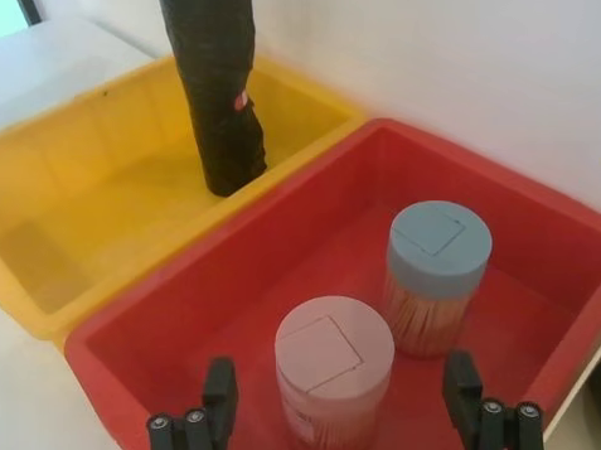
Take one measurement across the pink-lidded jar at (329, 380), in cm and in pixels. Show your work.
True span ~ 4.5 cm
Opposite edges: (277, 380), (388, 380)
Span in the image = 388 - 277 = 111 px
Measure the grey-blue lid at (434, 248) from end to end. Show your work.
True span ~ 4.8 cm
Opposite edges: (390, 234), (485, 266)
Span in the image = sqrt((485 - 390)**2 + (266 - 234)**2) = 100 px
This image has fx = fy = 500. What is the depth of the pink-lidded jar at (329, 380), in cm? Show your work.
Distance from the camera = focal length * true span / span in the image = 500 * 4.5 / 111 = 20.3 cm
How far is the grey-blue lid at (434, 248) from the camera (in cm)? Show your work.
Distance from the camera = focal length * true span / span in the image = 500 * 4.8 / 100 = 24.0 cm
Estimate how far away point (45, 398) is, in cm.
28.9
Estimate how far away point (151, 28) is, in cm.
51.3
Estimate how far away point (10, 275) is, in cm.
26.1
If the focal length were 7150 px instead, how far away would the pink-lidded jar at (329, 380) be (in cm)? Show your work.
Distance from the camera = focal length * true span / span in the image = 7150 * 4.5 / 111 = 289.9 cm
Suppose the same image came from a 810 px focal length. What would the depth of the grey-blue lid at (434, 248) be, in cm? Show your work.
Distance from the camera = focal length * true span / span in the image = 810 * 4.8 / 100 = 38.9 cm
